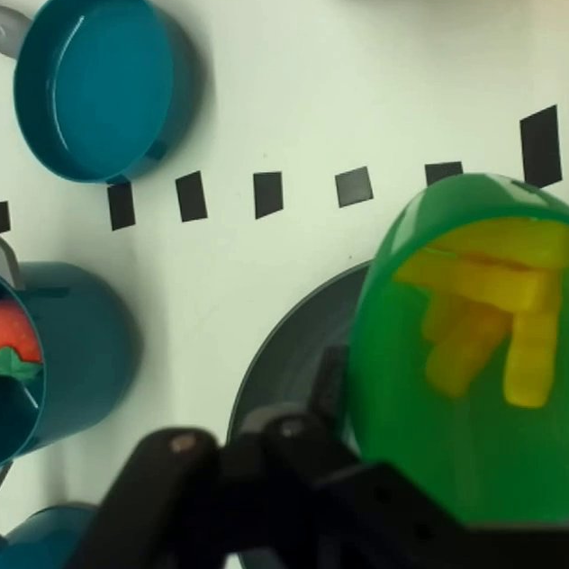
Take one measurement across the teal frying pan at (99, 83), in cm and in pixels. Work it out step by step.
Real size ≈ 9.9 cm
Edge pixels: (14, 91), (146, 0)
Apparent size = sqrt((146 - 14)^2 + (91 - 0)^2) = 160 px
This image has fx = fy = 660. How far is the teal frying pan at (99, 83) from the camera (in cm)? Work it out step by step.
Depth = focal length * real size / apparent size = 660 * 9.9 / 160 = 40.8 cm
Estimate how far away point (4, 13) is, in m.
0.40
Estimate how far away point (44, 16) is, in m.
0.39
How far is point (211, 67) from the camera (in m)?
0.38
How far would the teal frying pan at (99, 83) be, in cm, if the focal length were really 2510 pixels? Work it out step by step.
Depth = focal length * real size / apparent size = 2510 * 9.9 / 160 = 155.3 cm
